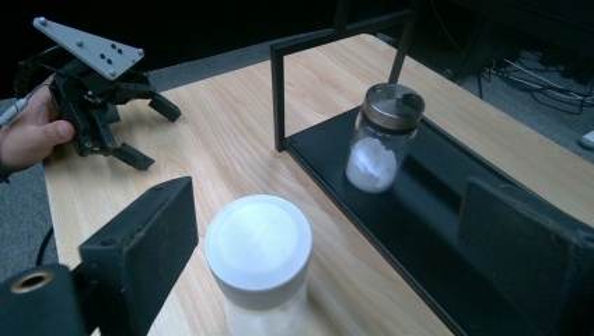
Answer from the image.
Quick sanity check: the white lid at [258, 245] more than 65 millimetres out from the camera? Yes or no?
Answer: Yes.
If you measured straight from the white lid at [258, 245] to pixel [45, 107] with a ruler, what would you get? No need to be exact. Spell it out.
Answer: Three hundred sixteen millimetres.
Of the dark lid at [392, 107] and pixel [45, 107], which is a longer way from the camera?
Answer: Pixel [45, 107].
Depth of pixel [177, 118] from the viewer? No need to be exact. Spell it out.
Answer: Three hundred ninety-nine millimetres.
Checking: how far is pixel [199, 51] from my camera right now? No need to be exact. Spell it out.
Answer: One thousand five hundred seventy-seven millimetres.
